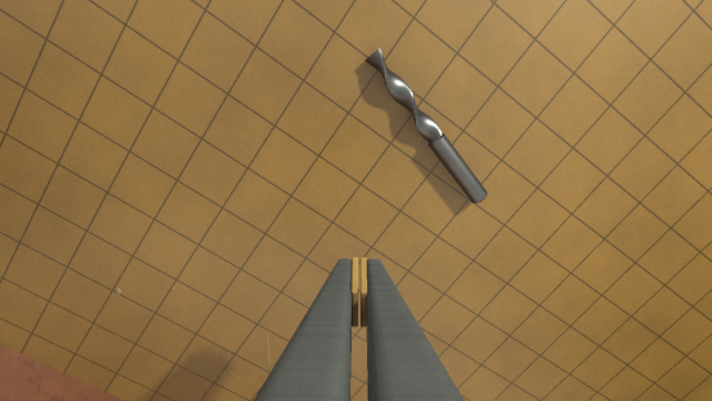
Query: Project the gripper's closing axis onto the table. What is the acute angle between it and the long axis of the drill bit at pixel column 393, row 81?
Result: 51°.
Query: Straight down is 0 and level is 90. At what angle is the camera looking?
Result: 19°.
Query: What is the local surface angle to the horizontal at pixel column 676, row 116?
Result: 0°.
